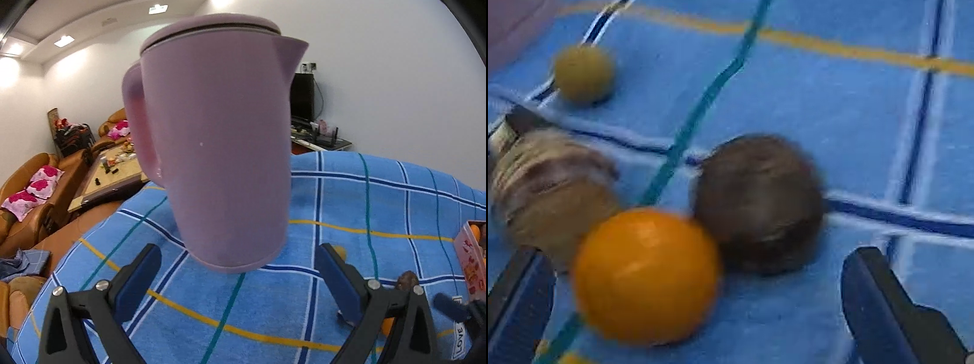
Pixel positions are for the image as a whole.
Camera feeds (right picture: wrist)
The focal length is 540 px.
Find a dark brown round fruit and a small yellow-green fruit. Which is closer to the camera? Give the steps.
Dark brown round fruit: pixel (759, 203), depth ≈ 14.6 cm
Small yellow-green fruit: pixel (583, 73), depth ≈ 21.7 cm
Compare the depths: 14.6 < 21.7
Answer: dark brown round fruit
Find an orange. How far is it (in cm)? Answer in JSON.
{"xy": [645, 275], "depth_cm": 12.7}
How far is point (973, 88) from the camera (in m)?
0.190
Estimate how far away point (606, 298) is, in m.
0.127
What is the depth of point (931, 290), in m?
0.136
